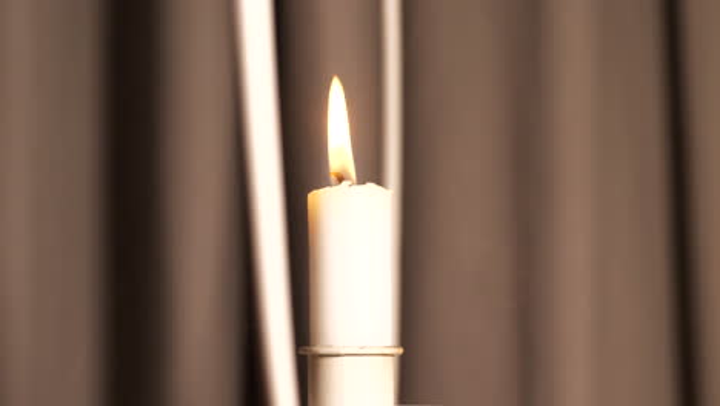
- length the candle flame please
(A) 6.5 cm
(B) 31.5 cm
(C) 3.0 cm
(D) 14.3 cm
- C
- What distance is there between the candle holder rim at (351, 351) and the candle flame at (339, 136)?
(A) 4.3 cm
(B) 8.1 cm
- B
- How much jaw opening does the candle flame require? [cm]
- 0.6 cm
